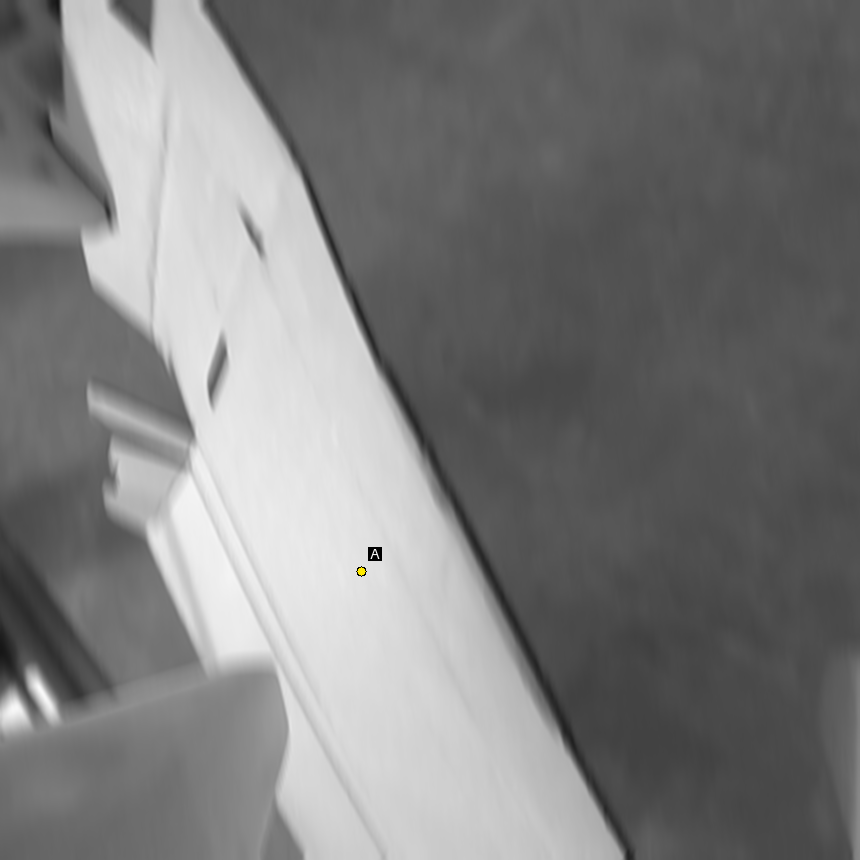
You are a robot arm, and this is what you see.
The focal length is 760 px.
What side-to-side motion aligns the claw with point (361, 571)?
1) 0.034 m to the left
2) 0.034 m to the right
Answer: 1)
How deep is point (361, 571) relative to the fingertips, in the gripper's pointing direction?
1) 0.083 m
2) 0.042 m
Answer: 2)
